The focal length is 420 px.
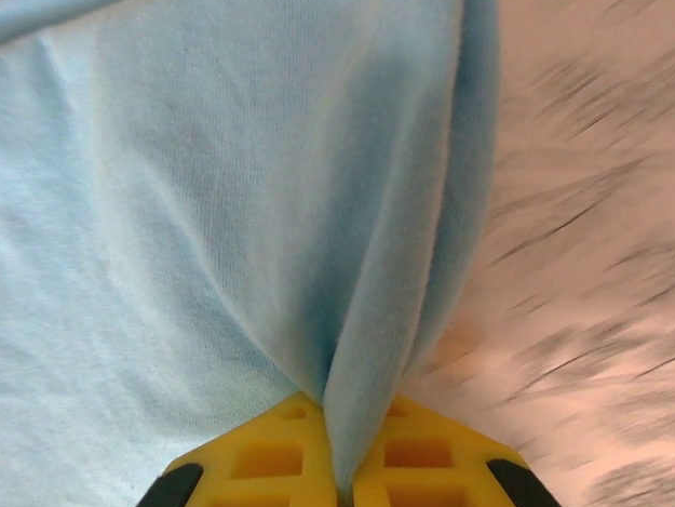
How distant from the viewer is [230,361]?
0.375 feet

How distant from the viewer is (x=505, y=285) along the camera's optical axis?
10.8cm

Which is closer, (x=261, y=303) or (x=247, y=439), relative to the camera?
(x=247, y=439)

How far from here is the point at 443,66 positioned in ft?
0.330

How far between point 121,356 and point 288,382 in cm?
5.2

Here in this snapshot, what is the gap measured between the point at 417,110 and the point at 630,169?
2.16 inches

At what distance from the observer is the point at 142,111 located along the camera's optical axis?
113 millimetres

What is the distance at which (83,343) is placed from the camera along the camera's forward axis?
0.410 feet

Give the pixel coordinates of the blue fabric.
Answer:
[205,210]

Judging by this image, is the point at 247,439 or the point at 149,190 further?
the point at 149,190

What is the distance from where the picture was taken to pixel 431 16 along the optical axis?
0.101 meters

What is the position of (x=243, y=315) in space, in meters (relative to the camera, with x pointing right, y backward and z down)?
(-0.025, -0.113, 0.016)

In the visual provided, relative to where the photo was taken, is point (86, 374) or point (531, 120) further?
point (86, 374)

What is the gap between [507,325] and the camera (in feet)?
0.359

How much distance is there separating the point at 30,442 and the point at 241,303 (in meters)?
0.085

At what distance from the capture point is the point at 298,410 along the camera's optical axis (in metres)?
0.081

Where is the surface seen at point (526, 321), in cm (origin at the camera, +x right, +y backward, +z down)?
(4.9, -10.9, 1.8)
